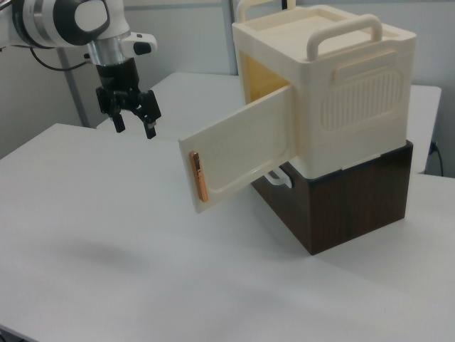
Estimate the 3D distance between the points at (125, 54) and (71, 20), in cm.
13.7
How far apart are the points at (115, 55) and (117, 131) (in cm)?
19.7
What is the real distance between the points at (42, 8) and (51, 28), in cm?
3.4
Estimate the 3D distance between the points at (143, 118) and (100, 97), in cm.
11.9
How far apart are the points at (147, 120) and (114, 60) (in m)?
0.135
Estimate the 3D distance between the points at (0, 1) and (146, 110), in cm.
30.9
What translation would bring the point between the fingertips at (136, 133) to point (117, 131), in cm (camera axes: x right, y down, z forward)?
-4.4, -0.6, 1.4
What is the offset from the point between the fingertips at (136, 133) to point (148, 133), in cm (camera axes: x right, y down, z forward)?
3.5, 0.3, -3.8
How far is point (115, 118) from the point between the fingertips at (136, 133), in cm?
5.5
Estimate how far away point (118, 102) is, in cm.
90.1
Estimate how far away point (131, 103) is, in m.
0.876
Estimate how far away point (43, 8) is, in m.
0.692
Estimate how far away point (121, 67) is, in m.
0.830
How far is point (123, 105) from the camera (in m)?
0.897
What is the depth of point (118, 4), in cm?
78.5
